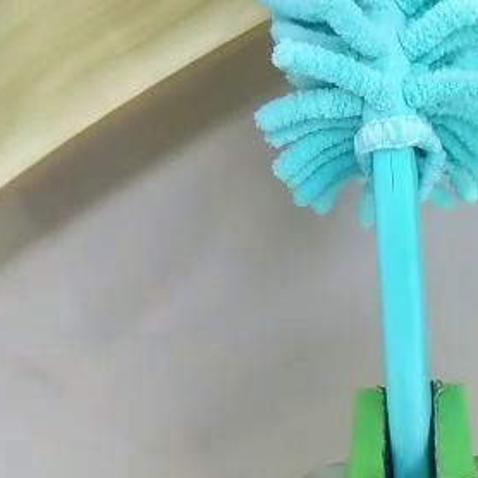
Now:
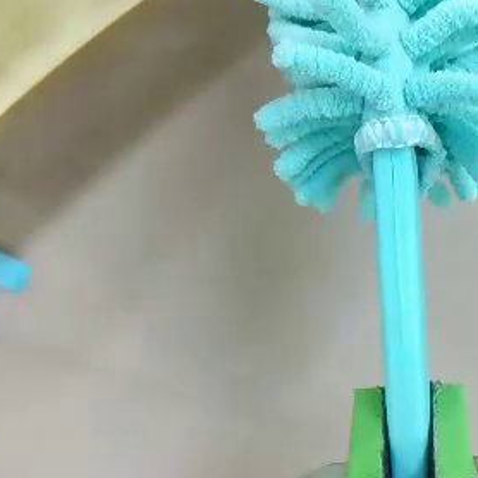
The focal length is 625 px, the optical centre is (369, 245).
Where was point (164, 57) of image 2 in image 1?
[186, 85]
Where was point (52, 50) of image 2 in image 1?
[4, 164]
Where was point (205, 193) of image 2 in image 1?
[194, 247]
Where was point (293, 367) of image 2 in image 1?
[238, 435]
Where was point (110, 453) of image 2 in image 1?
[63, 463]
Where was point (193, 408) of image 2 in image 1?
[140, 447]
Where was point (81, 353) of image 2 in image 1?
[52, 372]
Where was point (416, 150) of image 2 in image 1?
moved
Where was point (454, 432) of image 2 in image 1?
on the gripper
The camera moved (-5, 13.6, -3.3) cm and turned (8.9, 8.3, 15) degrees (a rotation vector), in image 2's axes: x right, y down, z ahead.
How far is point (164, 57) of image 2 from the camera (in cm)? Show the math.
Same point in image 1: (186, 85)
Lens distortion: too large to triangulate
Depth by eye ≈ 43.5 cm
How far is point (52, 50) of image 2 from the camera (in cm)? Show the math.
Same point in image 1: (4, 164)
Lens distortion: too large to triangulate
Depth by eye ≈ 25.0 cm
